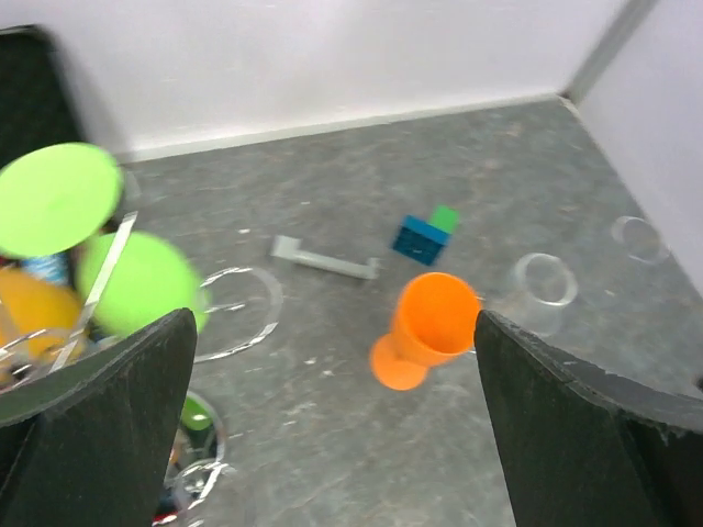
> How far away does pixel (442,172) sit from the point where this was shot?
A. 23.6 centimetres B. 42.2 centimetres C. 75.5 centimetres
C
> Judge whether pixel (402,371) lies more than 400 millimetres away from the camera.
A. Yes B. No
A
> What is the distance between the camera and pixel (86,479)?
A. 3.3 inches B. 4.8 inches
A
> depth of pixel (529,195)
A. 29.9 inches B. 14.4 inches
A
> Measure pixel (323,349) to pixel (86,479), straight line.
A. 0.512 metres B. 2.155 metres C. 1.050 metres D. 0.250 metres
A
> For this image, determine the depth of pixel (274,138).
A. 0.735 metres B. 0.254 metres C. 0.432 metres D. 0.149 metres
A
